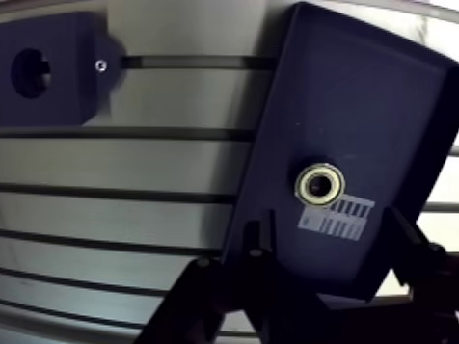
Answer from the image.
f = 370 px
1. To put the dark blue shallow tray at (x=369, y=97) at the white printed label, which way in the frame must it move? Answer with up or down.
down
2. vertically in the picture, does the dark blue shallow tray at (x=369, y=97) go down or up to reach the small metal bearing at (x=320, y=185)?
down
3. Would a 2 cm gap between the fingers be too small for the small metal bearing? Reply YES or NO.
YES
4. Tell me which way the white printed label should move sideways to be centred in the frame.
left
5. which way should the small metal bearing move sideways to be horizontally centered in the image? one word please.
left
